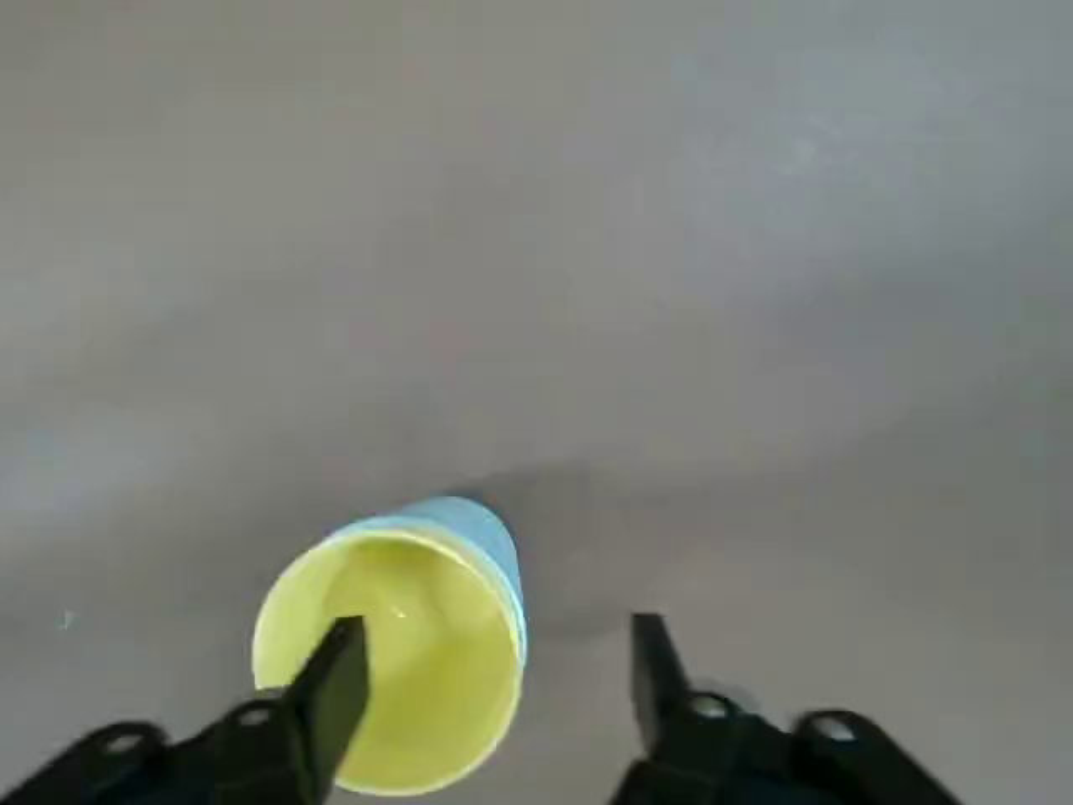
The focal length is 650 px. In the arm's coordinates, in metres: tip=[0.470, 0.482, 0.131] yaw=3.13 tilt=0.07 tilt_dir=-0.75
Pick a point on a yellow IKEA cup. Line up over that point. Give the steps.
Yellow IKEA cup: pixel (401, 646)
Going straight down, the gripper lands at: (512, 597)
Offset right in the picture ≈ -0.043 m
Offset up in the picture ≈ -0.033 m
Picture right, in the arm's axes = (cos(yaw), sin(yaw)) = (cos(3.13), sin(3.13)) = (-1.000, 0.012)
Picture up, in the arm's axes = (-sin(yaw), cos(yaw)) = (-0.012, -1.000)
Move = offset right × picture right + offset up × picture up = -0.043 × (-1.000, 0.012) + (-0.033) × (-0.012, -1.000) = (0.043, 0.032) m
Target = tip + move = (0.470, 0.482) + (0.043, 0.032) = (0.513, 0.514) m
Distance to move = √(0.043² + 0.032²) = 0.054 m
Already lined up (within 0.02 m)? 0.054 ≥ 0.02, so no
